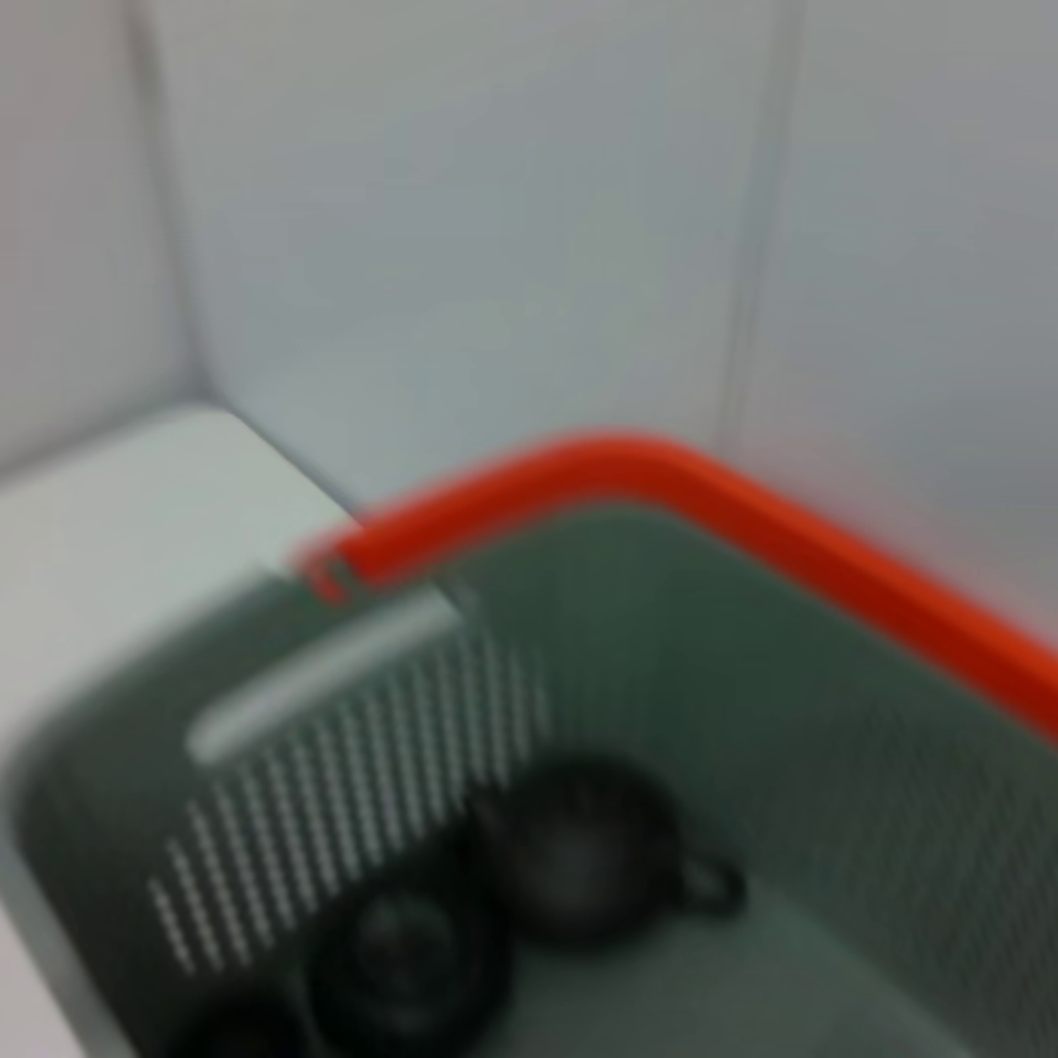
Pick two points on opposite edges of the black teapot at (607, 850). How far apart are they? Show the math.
True size ≈ 7.2 cm
Edges: (585, 756), (628, 936)
Size in pixels = sqrt((628 - 585)^2 + (936 - 756)^2) = 185 px
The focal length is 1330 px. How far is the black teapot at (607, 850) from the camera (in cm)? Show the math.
Depth = focal length * true size / size in pixels = 1330 * 7.2 / 185 = 51.8 cm
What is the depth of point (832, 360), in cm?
41.0
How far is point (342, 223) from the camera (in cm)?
59.5
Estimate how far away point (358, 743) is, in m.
0.48
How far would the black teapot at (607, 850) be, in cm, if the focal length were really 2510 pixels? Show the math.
Depth = focal length * true size / size in pixels = 2510 * 7.2 / 185 = 97.7 cm
